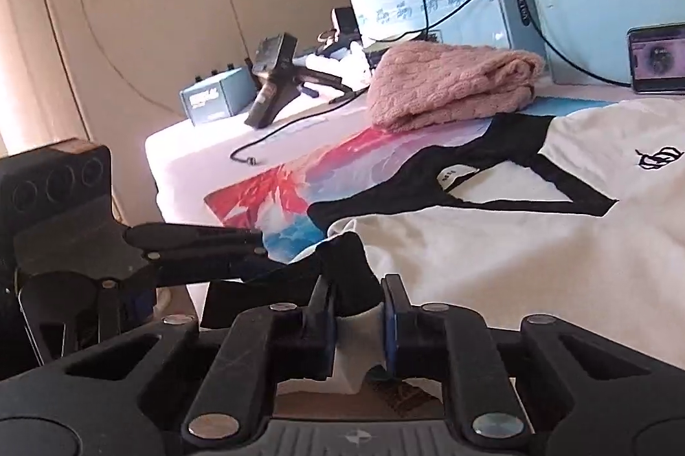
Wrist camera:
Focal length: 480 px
The pink knit at (423, 83) length? (in cm) Roughly is fine. Leave out the unit.
20
Depth to the pink knit at (423, 83), please. (in cm) Roughly is fine. Leave out the unit.
56
